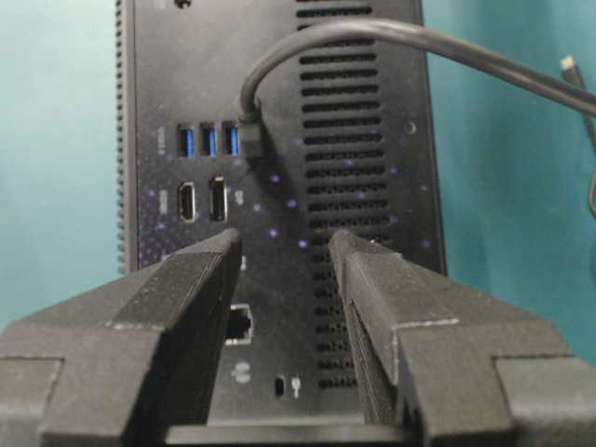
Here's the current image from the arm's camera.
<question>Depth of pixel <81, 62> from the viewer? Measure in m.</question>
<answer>Roughly 0.38 m from the viewpoint.</answer>
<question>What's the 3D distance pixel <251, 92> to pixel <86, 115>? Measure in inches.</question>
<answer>Roughly 9 in.</answer>
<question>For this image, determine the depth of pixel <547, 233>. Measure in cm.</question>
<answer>Around 38 cm.</answer>
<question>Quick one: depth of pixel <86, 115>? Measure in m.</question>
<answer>Depth: 0.38 m.</answer>
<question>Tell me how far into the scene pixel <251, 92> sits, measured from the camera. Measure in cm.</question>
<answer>Roughly 18 cm.</answer>
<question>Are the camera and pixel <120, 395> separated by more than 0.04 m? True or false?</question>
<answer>true</answer>
